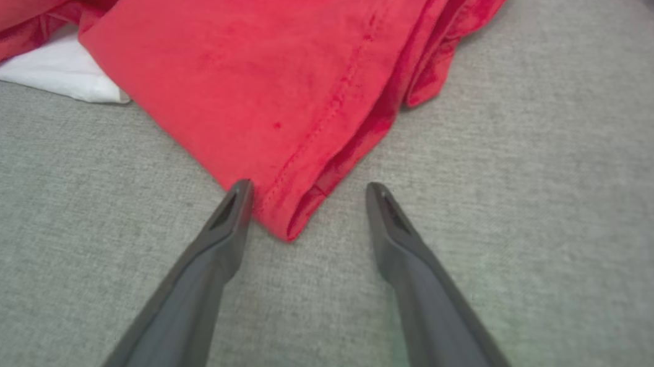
<question>what depth is pixel [29, 78] at</question>
<answer>6 inches</answer>
<question>Let me check the distance from pixel [337, 358] to pixel [510, 147].</question>
<answer>4 inches</answer>
<question>Estimate depth: pixel [198, 7].</question>
<answer>6 inches</answer>
<question>Does the gap between the lens and pixel [361, 128] exceed 2 inches? Yes or no?</question>
<answer>yes</answer>
<question>What distance is pixel [337, 358] from the camera at?</question>
<answer>3 inches</answer>
<question>Depth to pixel [510, 147], please.</question>
<answer>4 inches</answer>
<question>depth from camera for pixel [0, 244]</question>
<answer>4 inches</answer>
